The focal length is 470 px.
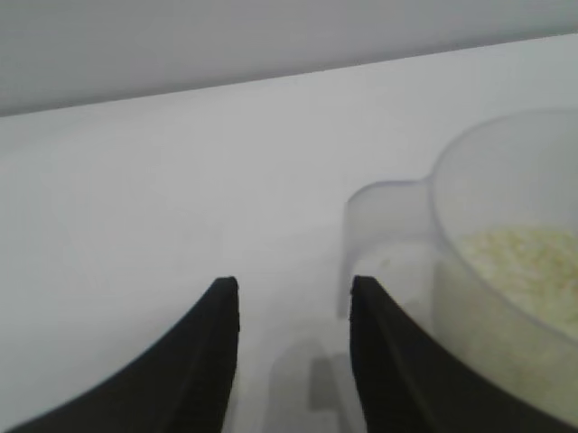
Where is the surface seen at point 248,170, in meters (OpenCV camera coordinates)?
(-0.024, -0.018, 0.240)

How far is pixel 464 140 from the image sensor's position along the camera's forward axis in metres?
0.252

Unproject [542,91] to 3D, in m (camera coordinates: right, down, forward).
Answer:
(0.152, -0.070, 0.288)

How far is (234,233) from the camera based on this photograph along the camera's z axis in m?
0.204

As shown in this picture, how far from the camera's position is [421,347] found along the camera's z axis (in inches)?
3.35

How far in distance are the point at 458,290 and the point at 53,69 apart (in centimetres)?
27.9

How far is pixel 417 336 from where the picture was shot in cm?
8.9

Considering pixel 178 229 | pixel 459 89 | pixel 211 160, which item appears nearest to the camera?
pixel 178 229

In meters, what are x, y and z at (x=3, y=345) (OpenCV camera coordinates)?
(-0.102, 0.049, 0.165)

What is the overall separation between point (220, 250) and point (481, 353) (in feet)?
0.348

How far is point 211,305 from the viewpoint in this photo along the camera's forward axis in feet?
0.331

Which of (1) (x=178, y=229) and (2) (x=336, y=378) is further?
(1) (x=178, y=229)

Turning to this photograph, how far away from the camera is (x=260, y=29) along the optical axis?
1.029 feet

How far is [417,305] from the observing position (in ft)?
0.555

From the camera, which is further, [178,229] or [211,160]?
[211,160]

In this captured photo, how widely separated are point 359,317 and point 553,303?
3.91 inches

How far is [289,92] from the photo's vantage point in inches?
12.10

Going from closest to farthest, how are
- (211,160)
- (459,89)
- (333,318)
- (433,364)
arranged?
(433,364)
(333,318)
(211,160)
(459,89)

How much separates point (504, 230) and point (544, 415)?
0.475 feet

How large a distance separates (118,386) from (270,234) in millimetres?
133

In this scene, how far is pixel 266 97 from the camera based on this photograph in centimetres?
30.3

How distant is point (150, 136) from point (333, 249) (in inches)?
5.49

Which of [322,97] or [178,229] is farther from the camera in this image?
[322,97]
